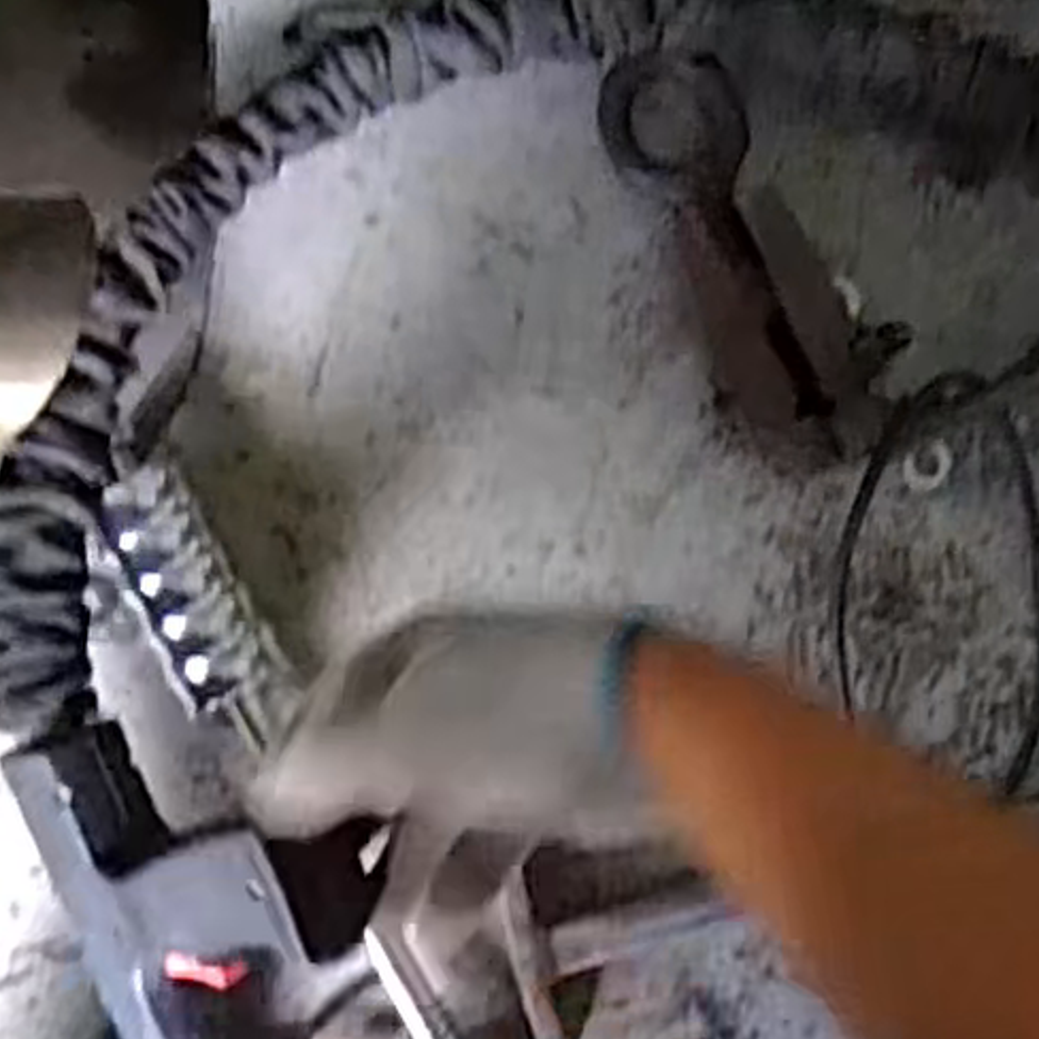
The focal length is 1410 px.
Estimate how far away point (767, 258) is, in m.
0.588
